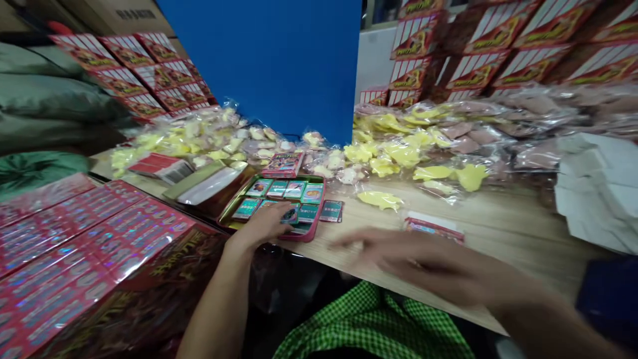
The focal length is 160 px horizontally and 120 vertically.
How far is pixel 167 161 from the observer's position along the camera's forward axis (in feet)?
1.803

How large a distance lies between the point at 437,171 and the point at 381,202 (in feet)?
0.783

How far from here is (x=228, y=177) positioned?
599 millimetres

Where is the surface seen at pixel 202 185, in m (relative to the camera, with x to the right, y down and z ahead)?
(-0.402, 0.027, 0.567)

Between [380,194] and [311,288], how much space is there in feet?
1.332

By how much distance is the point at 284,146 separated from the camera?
67.2 cm

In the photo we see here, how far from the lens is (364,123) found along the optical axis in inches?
24.74

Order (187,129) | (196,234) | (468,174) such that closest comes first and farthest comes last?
(196,234) < (468,174) < (187,129)

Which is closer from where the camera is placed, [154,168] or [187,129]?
[154,168]

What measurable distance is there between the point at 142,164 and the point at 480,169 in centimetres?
113.5

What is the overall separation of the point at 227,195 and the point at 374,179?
0.489 meters

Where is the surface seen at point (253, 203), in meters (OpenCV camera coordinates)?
(-0.186, 0.096, 0.479)

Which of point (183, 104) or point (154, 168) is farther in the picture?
point (183, 104)

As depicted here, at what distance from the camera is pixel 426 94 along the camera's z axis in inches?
38.58

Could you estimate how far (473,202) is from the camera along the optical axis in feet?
1.419

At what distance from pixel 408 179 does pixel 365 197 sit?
0.618 ft

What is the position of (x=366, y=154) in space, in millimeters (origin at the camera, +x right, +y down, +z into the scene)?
(183, -121, 550)

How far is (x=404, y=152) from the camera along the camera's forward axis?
0.474 m

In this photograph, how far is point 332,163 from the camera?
20.95 inches

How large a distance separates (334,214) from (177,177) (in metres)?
0.547

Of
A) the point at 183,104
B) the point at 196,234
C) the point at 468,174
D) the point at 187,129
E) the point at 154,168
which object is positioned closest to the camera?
the point at 196,234

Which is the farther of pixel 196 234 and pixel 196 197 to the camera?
pixel 196 197

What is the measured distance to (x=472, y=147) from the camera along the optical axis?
18.84 inches
